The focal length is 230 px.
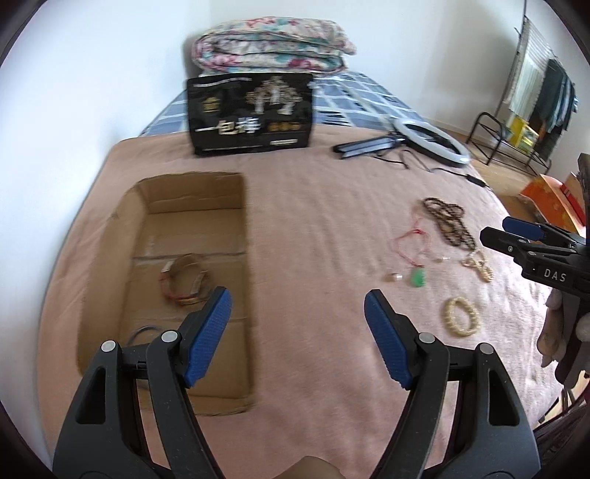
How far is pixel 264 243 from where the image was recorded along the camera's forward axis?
0.924 feet

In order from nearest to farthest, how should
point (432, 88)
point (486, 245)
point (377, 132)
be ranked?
1. point (486, 245)
2. point (377, 132)
3. point (432, 88)

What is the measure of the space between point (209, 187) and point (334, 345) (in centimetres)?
24.1

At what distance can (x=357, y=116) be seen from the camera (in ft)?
2.02

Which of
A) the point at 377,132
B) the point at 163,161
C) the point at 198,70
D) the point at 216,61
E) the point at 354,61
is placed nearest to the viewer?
the point at 163,161

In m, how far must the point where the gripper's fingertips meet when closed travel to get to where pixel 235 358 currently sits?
0.12

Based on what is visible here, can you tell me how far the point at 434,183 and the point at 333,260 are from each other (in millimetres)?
313

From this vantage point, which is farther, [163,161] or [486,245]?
[163,161]

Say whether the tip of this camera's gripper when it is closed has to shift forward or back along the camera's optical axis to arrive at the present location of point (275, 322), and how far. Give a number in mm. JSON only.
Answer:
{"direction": "forward", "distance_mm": 90}

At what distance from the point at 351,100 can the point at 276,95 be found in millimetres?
515

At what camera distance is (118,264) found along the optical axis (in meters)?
0.21

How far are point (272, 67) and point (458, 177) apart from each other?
88.6 cm

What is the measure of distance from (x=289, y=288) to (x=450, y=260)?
0.24 meters

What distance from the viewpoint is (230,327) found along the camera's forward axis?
207 mm

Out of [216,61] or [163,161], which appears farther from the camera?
[216,61]

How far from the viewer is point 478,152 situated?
1389 mm

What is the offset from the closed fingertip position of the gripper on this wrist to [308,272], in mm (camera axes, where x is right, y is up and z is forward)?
(15, -11, 130)

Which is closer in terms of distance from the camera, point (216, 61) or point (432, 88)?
point (216, 61)

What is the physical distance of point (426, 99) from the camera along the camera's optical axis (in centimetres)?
139.6

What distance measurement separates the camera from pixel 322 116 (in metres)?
0.58

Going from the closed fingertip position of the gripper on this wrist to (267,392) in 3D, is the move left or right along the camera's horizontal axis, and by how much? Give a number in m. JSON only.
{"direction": "left", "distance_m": 0.027}

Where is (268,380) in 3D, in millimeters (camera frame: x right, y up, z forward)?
(-27, -140, 182)

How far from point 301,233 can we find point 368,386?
0.666 ft

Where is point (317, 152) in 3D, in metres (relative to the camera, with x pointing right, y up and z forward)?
(0.042, 0.158, 0.428)

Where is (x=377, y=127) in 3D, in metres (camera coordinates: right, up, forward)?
(0.233, 0.303, 0.575)

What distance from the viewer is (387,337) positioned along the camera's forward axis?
0.08 metres

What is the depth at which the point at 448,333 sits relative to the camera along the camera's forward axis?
215 millimetres
